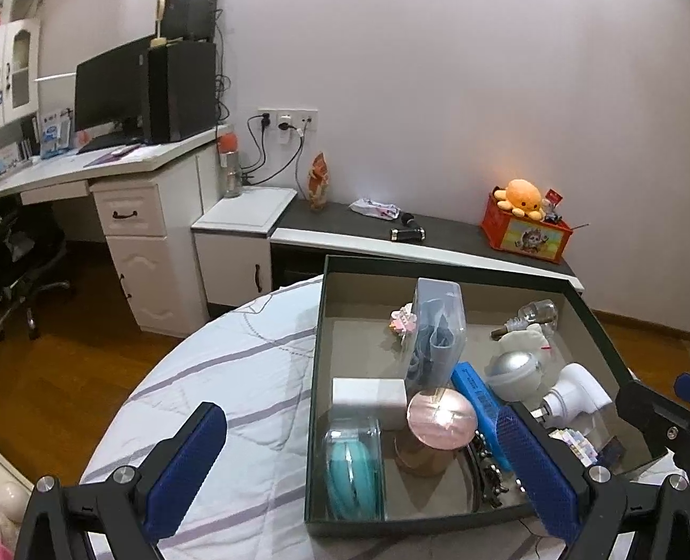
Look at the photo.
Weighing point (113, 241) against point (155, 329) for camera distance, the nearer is point (113, 241).
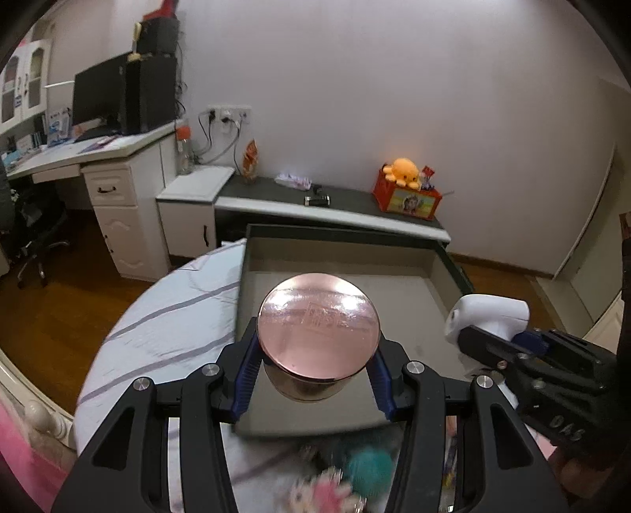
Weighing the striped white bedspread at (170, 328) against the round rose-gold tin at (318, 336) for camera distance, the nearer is the round rose-gold tin.
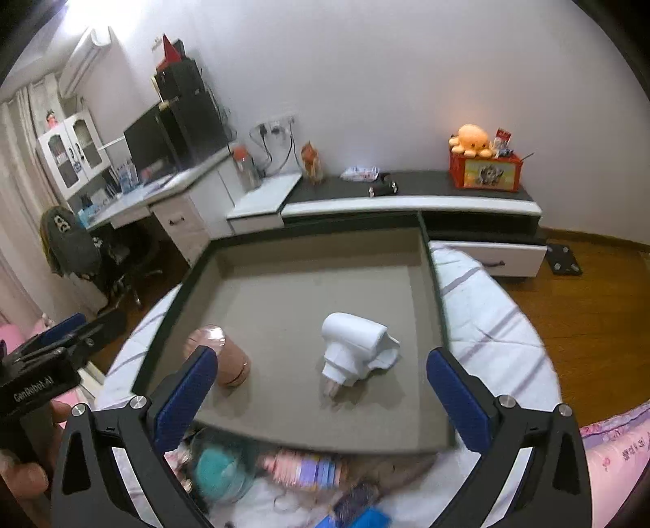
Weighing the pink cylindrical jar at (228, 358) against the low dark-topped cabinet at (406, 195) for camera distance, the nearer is the pink cylindrical jar.
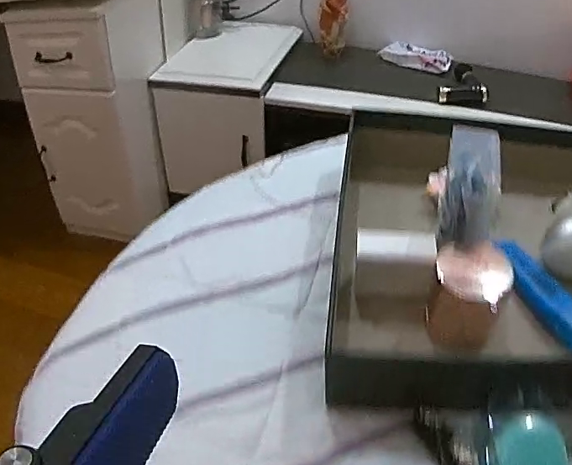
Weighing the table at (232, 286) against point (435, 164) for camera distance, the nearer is the table at (232, 286).
